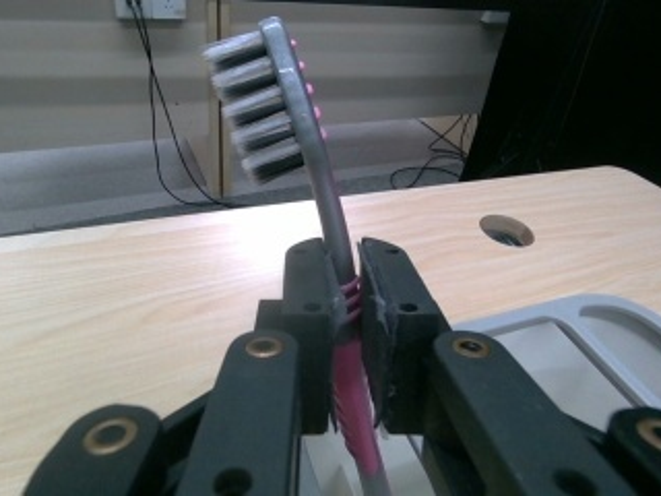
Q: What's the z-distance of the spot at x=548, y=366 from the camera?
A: 19.6 cm
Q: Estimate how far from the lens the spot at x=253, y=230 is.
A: 37.3 cm
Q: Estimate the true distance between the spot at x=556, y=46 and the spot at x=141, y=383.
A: 137.9 cm
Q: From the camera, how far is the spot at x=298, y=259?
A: 9.6 cm
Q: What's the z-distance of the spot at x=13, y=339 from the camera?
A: 25.7 cm
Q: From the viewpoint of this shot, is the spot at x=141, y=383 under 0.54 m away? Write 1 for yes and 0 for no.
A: 1
